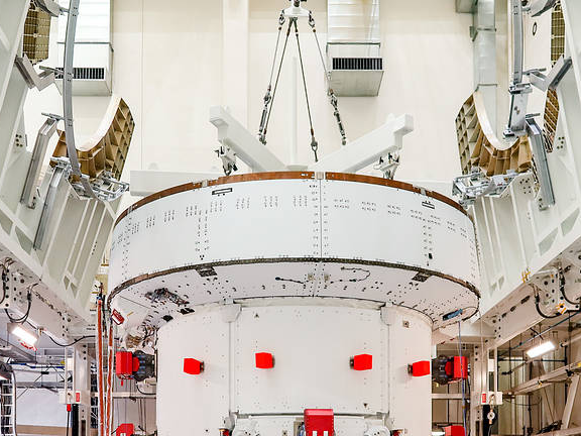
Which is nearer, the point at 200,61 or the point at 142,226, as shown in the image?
the point at 142,226

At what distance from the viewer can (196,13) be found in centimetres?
1904

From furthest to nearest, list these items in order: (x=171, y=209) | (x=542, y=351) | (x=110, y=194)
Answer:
1. (x=542, y=351)
2. (x=110, y=194)
3. (x=171, y=209)

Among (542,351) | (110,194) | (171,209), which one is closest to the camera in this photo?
(171,209)

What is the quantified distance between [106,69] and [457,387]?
386 inches

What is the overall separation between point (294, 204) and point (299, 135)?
31.0ft

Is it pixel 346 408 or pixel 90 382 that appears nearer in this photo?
pixel 346 408

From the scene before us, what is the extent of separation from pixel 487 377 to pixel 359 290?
748 centimetres

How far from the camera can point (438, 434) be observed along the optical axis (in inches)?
774

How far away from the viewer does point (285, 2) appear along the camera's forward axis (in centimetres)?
1879

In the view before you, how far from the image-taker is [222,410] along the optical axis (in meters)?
10.0

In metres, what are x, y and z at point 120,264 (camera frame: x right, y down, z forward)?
(-1.77, 0.49, 10.45)

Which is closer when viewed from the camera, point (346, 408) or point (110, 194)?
point (346, 408)

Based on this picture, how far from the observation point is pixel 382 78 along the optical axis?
18.6 m

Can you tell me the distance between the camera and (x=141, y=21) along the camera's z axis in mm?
19001

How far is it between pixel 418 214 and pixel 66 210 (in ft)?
17.4

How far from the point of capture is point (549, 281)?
488 inches

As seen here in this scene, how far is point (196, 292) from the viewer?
10158mm

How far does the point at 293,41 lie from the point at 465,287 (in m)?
9.28

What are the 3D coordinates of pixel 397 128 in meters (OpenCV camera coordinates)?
(1.14, -0.94, 10.67)

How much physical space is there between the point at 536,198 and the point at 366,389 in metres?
3.60

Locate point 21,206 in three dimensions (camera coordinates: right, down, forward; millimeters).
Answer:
(-3095, -131, 11617)

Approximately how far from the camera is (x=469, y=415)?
58.7 ft
